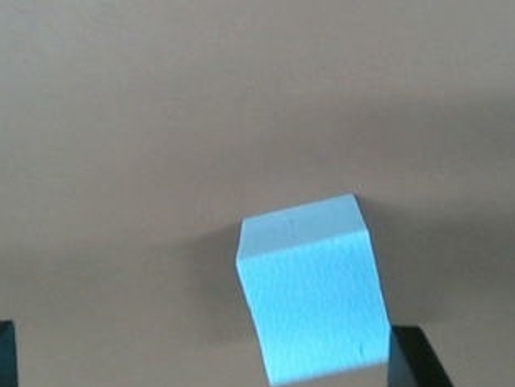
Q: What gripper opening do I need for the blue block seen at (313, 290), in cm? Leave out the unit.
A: 5.9
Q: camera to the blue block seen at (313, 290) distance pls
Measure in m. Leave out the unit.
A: 0.278
